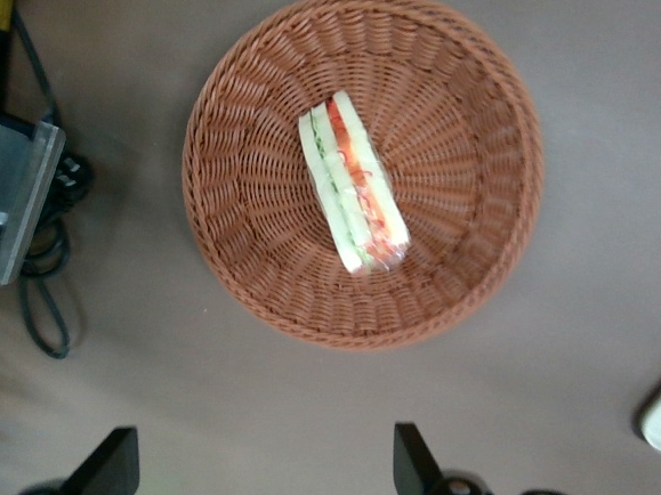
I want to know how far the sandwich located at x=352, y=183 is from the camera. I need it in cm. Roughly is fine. 32
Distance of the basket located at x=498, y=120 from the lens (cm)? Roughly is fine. 35
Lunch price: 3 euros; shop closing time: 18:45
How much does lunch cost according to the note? 3 euros
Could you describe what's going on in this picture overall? A round brown wicker basket sits on a plain grey surface with a wrapped sandwich inside it. A dark coiled cable and a metallic object are at the left, and the black tips of a gripper show along the bottom edge.
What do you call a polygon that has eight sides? A polygon with eight sides is called an octagon.
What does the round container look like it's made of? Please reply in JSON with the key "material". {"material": "woven wicker"}
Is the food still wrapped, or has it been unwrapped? Still wrapped in clear plastic
